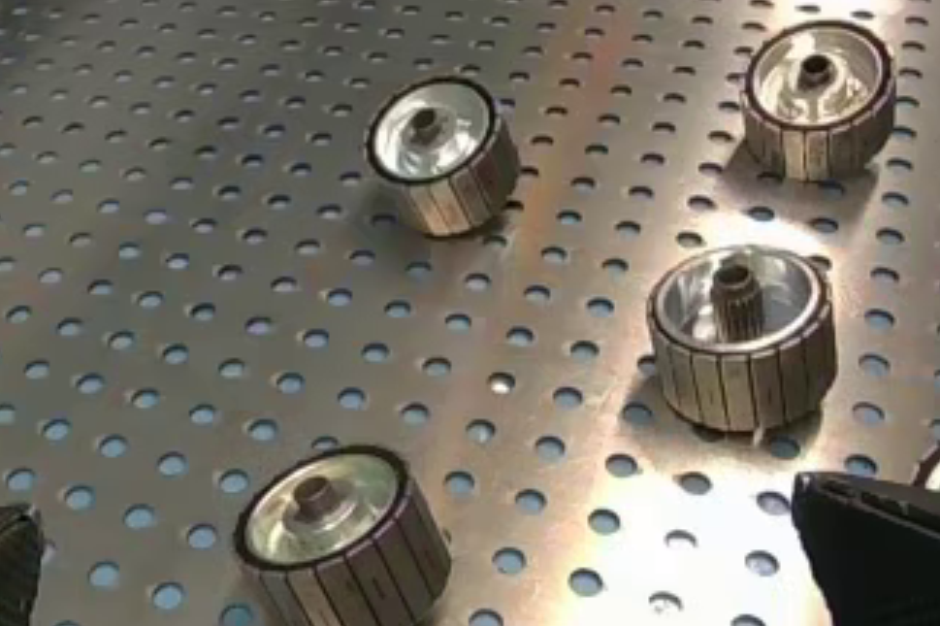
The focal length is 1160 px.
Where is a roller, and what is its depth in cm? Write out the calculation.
Position in the image: (341, 548)
Endpoints: (256, 598), (428, 512)
Size in the image = √((428 - 256)² + (598 - 512)²) = 192 px
True size ≈ 3.6 cm
Distance = focal length × true size / size in the image = 1160 × 3.6 / 192 = 21.8 cm
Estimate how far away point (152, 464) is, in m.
0.268
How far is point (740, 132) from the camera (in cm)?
33.0
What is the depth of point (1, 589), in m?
0.094
